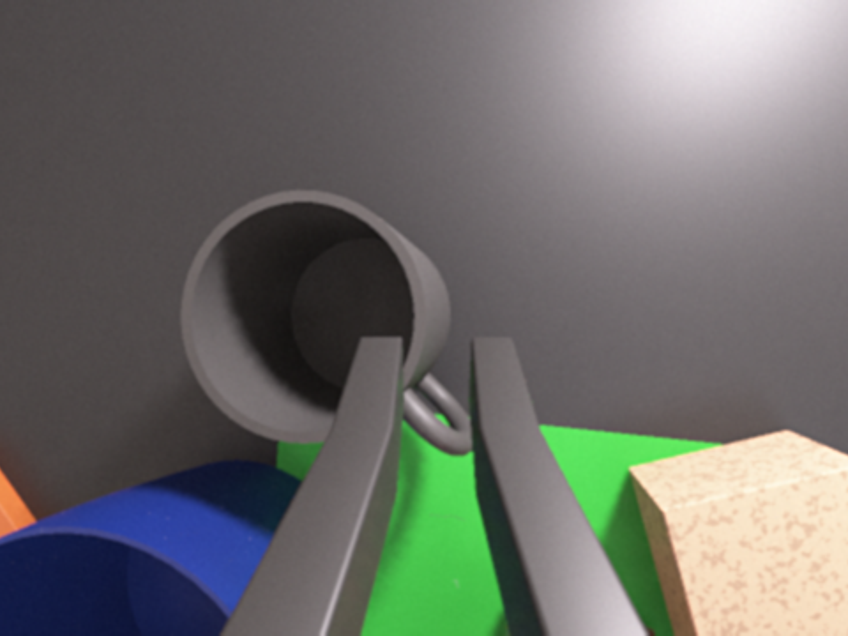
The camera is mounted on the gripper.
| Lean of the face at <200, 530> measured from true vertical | 3° |
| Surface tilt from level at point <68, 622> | 85° |
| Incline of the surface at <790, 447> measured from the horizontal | 90° |
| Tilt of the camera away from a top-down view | 9° |
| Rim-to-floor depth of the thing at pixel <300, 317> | 0.091 m |
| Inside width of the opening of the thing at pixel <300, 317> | 0.083 m |
